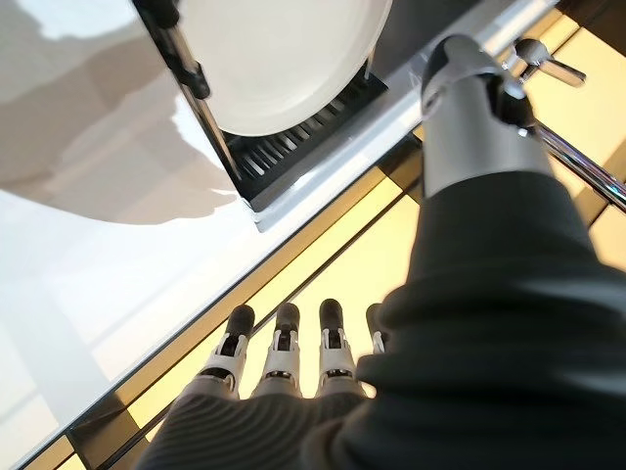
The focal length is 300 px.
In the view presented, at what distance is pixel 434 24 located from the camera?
0.34 metres

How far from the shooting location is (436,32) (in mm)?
344

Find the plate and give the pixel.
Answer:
(278, 54)
